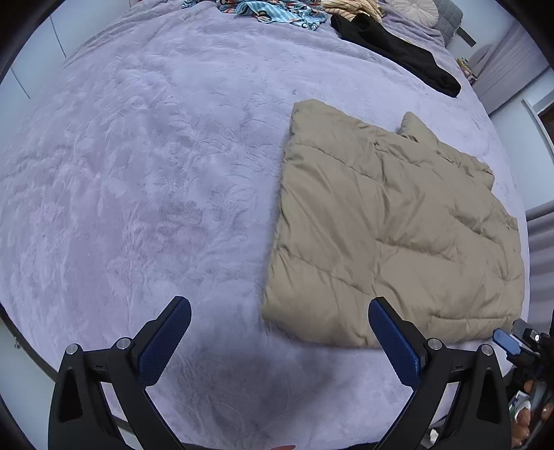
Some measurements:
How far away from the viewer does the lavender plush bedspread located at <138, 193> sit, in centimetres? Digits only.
20

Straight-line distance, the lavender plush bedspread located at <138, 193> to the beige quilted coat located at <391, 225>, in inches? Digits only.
11

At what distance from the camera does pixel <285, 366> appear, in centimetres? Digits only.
18

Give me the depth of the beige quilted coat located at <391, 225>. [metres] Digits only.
0.19

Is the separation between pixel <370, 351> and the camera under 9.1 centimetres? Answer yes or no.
No

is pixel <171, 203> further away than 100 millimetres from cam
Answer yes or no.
Yes

